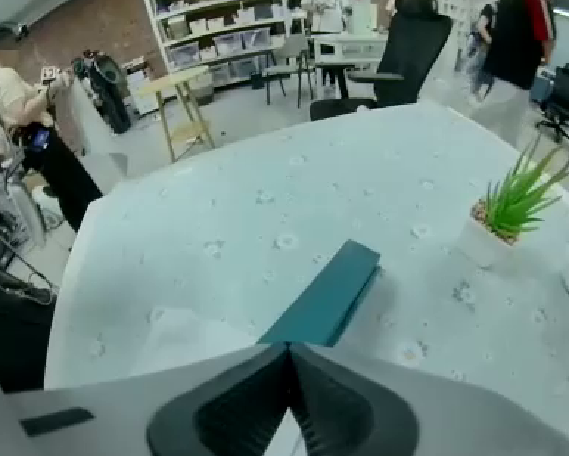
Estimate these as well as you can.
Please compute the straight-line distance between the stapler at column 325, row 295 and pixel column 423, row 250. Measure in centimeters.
13.2
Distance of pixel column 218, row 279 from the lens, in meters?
0.211
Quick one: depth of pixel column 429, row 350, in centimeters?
14.3
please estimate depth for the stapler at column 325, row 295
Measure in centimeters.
14.0
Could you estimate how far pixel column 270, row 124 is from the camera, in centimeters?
225.6
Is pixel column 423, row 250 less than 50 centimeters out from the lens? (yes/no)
yes
